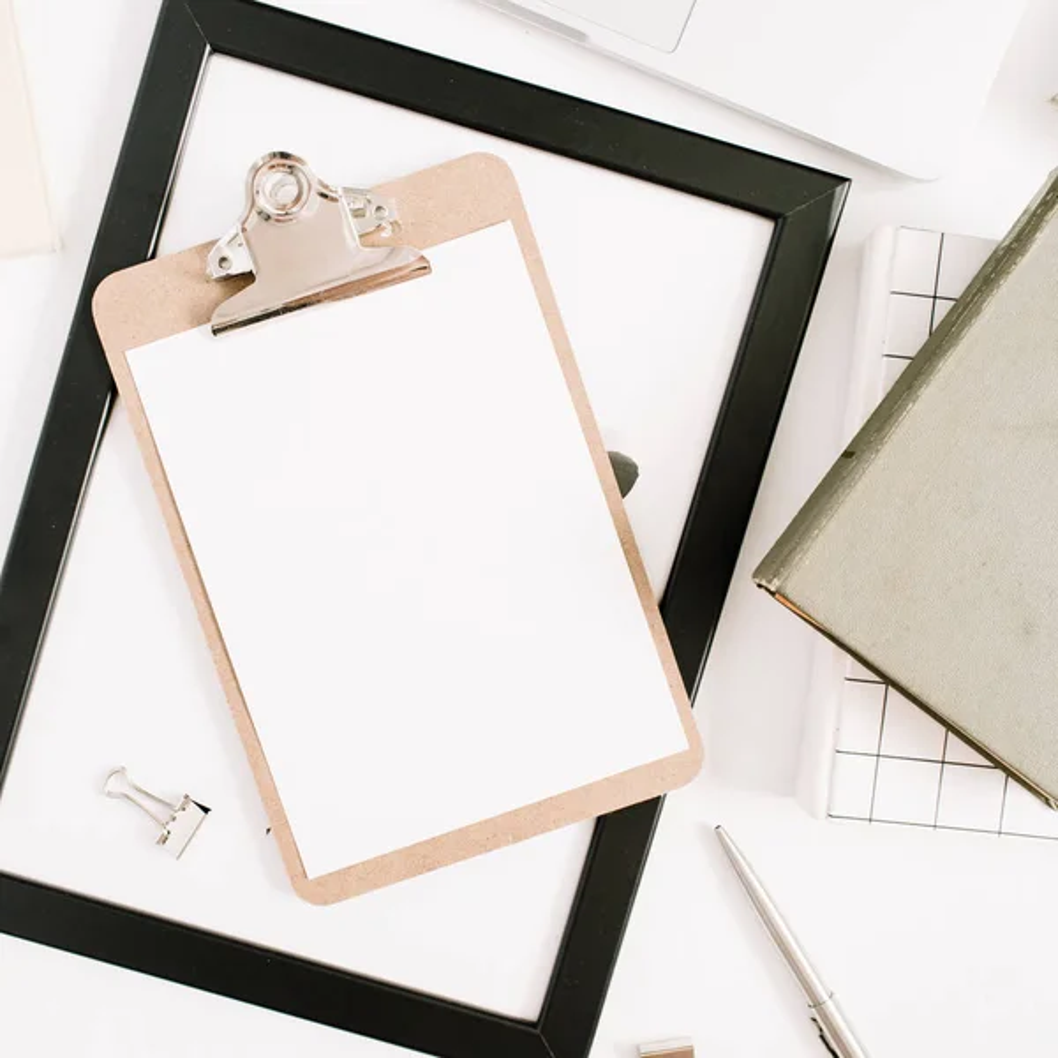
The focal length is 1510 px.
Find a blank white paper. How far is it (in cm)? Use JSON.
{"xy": [409, 558], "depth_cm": 54.7}
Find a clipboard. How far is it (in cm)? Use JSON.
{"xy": [353, 270], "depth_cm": 52.8}
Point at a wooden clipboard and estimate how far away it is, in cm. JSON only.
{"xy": [194, 307], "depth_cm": 53.5}
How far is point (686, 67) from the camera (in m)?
0.544
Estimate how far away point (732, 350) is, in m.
0.556
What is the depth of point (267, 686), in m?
0.549
